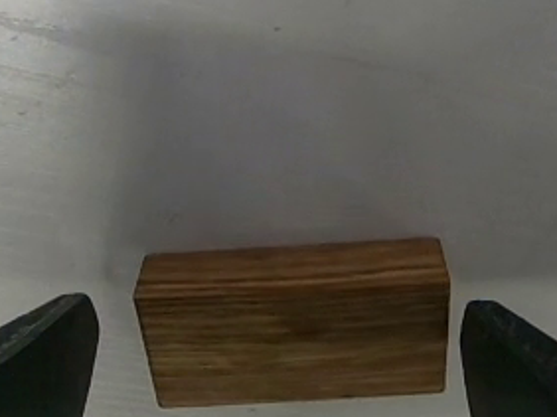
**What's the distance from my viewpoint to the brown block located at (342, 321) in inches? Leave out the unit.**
5.8

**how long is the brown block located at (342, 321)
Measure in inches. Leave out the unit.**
2.3

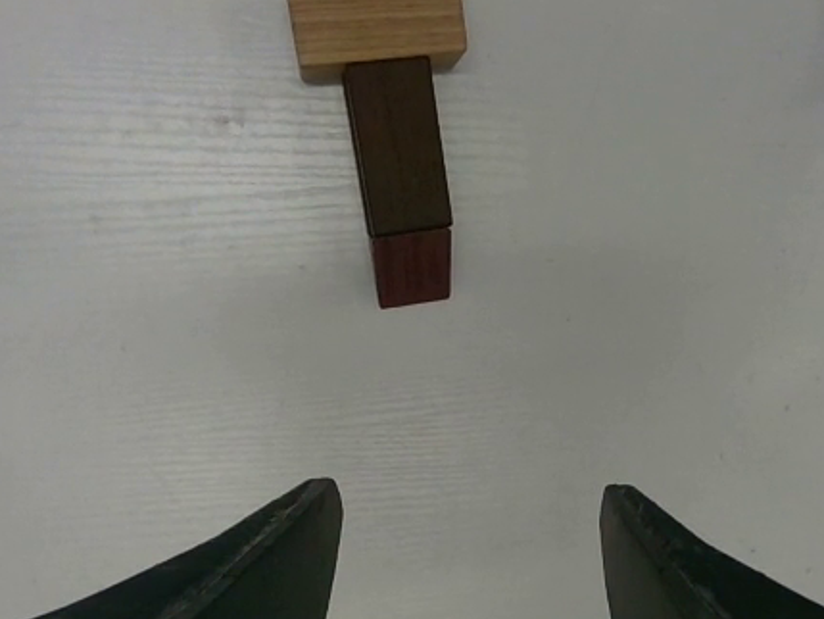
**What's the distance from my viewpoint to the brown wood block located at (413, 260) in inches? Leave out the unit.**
11.3

